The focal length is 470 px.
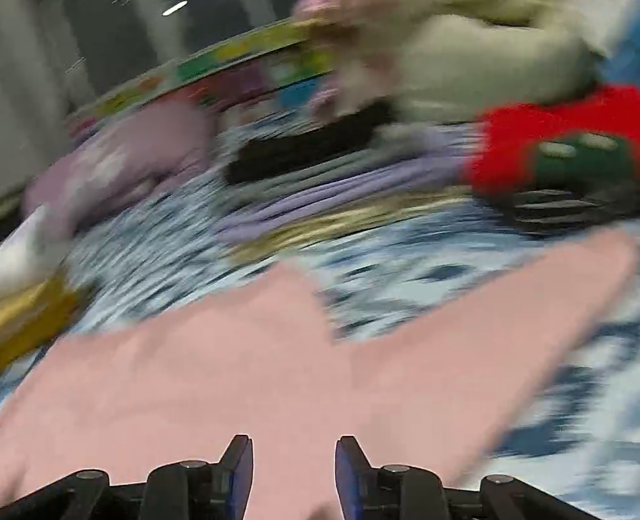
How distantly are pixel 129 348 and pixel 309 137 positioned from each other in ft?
0.990

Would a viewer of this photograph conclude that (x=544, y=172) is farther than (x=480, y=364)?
Yes

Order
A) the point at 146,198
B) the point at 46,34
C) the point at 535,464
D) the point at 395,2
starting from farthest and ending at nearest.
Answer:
the point at 46,34 > the point at 146,198 > the point at 395,2 > the point at 535,464

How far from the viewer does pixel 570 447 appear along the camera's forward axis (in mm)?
182

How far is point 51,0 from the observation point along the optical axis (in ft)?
5.050

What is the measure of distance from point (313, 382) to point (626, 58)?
2.573ft

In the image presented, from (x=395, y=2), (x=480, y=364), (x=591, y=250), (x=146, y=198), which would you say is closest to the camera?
(x=480, y=364)

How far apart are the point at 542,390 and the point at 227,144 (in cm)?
161.5

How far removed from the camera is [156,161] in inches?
50.92

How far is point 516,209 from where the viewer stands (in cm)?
38.2

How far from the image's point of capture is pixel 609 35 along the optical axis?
679 millimetres

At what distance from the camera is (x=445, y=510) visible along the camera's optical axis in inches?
2.87

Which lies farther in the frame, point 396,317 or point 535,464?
point 396,317

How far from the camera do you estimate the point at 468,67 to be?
77.8cm

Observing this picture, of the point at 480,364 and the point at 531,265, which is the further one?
the point at 531,265

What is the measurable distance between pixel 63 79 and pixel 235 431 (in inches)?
75.73

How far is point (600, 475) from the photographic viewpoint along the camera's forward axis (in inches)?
6.40

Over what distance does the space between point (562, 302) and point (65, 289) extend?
0.609m

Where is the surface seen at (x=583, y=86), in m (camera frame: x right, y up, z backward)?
(0.519, 0.365, -0.797)

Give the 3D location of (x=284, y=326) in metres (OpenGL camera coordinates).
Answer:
(-0.027, -0.050, -0.354)

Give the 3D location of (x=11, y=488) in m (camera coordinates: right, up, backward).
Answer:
(-0.227, -0.159, -0.263)

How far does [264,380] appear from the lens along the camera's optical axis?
300 millimetres

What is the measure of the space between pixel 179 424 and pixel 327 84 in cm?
105.8
